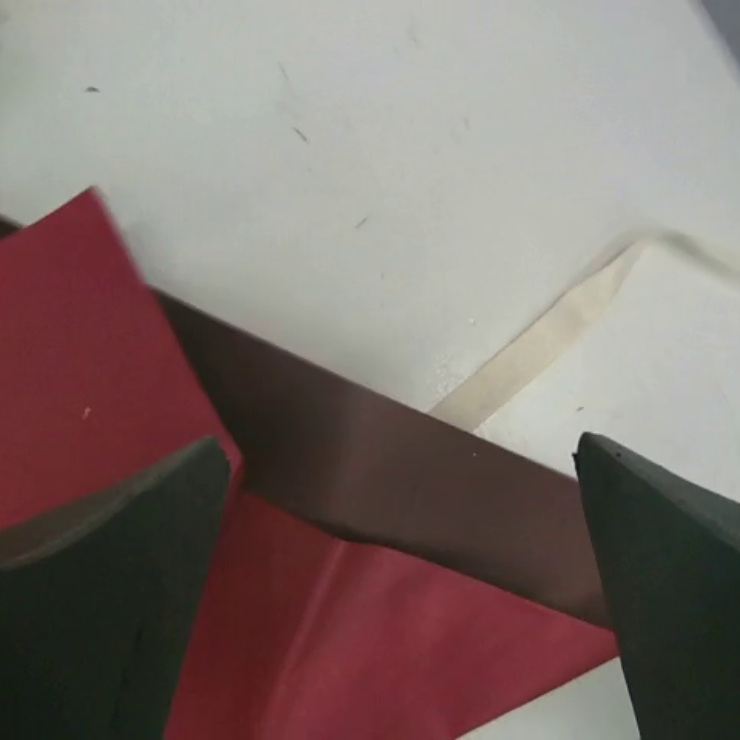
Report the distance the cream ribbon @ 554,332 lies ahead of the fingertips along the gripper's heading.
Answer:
About 16.9 cm, forward only.
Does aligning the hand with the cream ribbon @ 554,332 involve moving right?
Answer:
yes
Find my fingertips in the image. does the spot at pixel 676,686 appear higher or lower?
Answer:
In the image, the spot at pixel 676,686 appears lower than the fingertips.
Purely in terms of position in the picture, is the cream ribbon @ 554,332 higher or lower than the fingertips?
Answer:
The cream ribbon @ 554,332 is higher in the picture.
